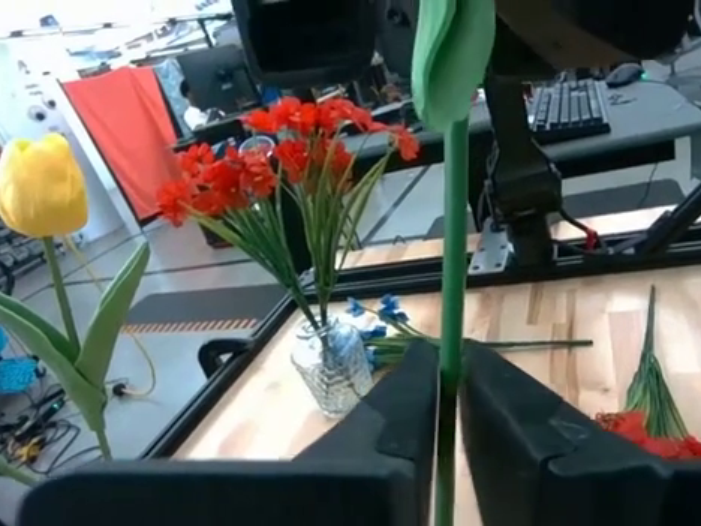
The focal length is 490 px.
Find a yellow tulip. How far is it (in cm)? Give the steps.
Location: (41, 185)
Endpoints: (31, 141), (47, 236)
Apparent span = √((47 − 31)² + (236 − 141)²) = 96 px
Actual span ≈ 4.5 cm
Depth = focal length × actual span / apparent span = 490 × 4.5 / 96 = 23.0 cm
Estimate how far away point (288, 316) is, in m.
0.73
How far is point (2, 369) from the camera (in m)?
0.16
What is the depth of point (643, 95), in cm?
110.3
